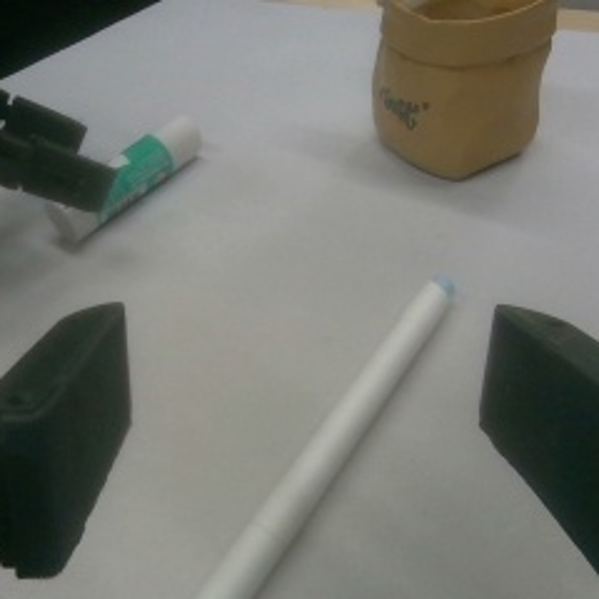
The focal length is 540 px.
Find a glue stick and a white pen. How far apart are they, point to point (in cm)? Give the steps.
Glue stick: at (155, 155), depth ≈ 30.2 cm
White pen: at (258, 547), depth ≈ 15.2 cm
Difference in the image plane ≈ 16.1 cm
Depth difference = 30.2 − 15.2 = 15.0 cm
Total distance = √(difference in the image plane² + depth difference²) = √(16.1² + 15.0²) = 22.0 cm
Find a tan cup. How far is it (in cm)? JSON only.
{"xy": [465, 48], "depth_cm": 22.4}
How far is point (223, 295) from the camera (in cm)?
24.2
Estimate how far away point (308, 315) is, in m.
0.22
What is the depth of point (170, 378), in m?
0.21
